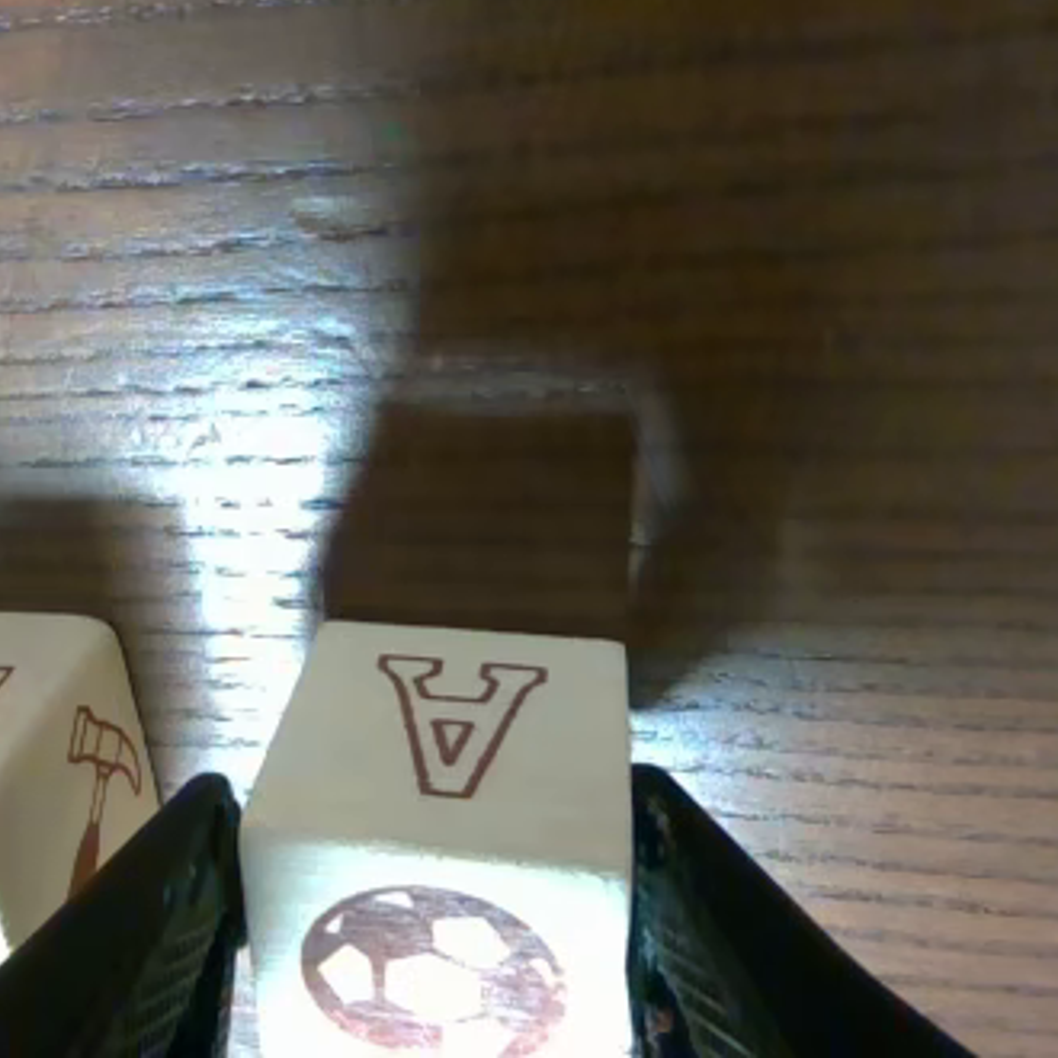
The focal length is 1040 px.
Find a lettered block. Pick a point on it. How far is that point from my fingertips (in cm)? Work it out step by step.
Where the fingertips would meet: at (408, 858), depth ≈ 9.5 cm
Lettered block: at (437, 822), depth ≈ 8.0 cm
Forward = object depth - fingertip depth = 8.0 - 9.5 = -1.5 cm
Right of the fingertips ≈ 0.2 cm
Down from the fingertips ≈ -0.8 cm
Total distance = √(forward² + right² + down²) = √((-1.5)² + 0.2² + (-0.8)²) = 1.7 cm
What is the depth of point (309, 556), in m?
0.104
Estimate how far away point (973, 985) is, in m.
0.113
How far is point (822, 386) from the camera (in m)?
0.088
